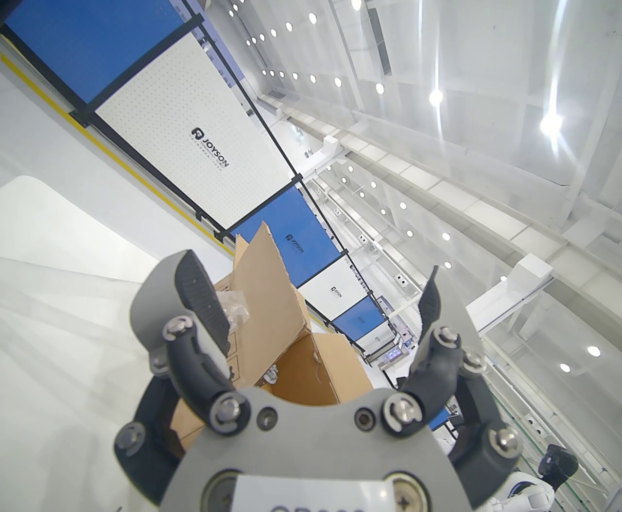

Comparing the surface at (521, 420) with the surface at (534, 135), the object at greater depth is the surface at (521, 420).
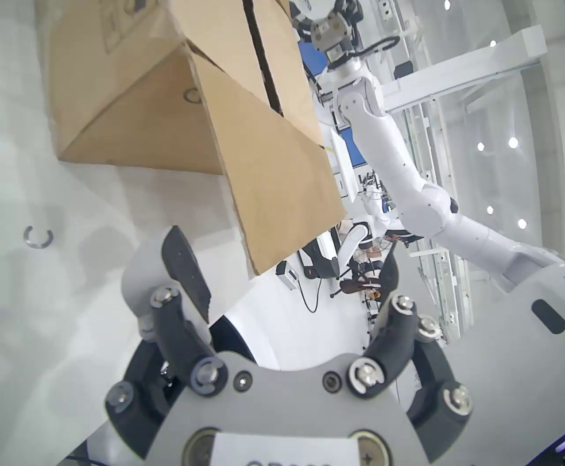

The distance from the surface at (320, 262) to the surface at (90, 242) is 6.3 ft.
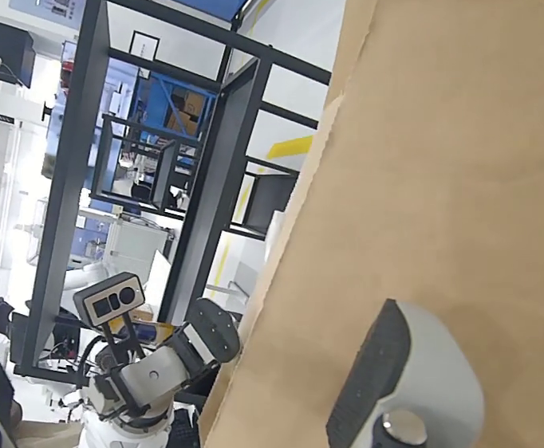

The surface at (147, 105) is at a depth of 10.1 ft.
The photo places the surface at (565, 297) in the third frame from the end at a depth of 15.0 ft.
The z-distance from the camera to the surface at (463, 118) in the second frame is 18.7 ft.
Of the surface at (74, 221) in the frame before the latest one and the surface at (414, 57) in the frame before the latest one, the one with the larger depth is the surface at (414, 57) in the frame before the latest one.
